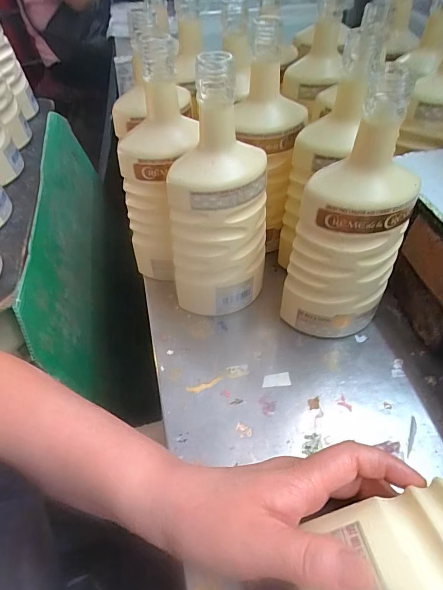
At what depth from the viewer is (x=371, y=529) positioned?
19.9cm

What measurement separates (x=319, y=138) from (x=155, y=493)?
13.09 inches

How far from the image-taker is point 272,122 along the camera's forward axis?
39.2 centimetres

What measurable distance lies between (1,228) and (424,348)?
55.9cm

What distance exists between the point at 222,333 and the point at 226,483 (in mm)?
226

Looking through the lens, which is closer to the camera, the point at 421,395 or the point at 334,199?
the point at 334,199

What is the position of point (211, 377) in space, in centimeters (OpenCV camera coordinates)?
(-1.0, 8.6, 39.7)

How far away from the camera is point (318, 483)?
214mm

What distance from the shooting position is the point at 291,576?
18.4cm

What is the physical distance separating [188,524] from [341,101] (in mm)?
355

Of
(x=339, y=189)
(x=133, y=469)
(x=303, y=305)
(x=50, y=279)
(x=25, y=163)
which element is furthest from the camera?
(x=25, y=163)

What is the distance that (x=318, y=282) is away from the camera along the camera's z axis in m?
0.368

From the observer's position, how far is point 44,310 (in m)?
0.509

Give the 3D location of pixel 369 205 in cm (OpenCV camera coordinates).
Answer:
(11.6, -7.0, 29.9)

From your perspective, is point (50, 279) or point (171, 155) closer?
point (171, 155)

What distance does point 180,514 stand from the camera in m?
0.209

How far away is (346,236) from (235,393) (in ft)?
0.603

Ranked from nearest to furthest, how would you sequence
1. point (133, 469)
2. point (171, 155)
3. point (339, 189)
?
point (133, 469) < point (339, 189) < point (171, 155)

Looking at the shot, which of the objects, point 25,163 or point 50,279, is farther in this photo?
point 25,163

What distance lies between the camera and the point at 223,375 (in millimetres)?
397

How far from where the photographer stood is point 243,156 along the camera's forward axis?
33.2 cm

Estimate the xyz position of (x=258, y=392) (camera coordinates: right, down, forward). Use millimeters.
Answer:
(37, 97, 380)

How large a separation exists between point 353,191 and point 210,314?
21.2 cm
